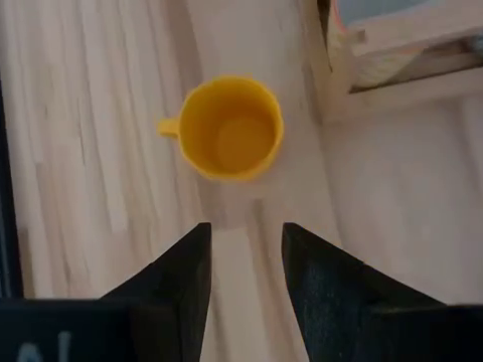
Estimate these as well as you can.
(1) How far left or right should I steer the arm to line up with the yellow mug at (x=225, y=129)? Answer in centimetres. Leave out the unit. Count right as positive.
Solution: -0.8
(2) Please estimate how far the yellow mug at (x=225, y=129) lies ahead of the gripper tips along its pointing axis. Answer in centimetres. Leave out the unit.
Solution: 26.2
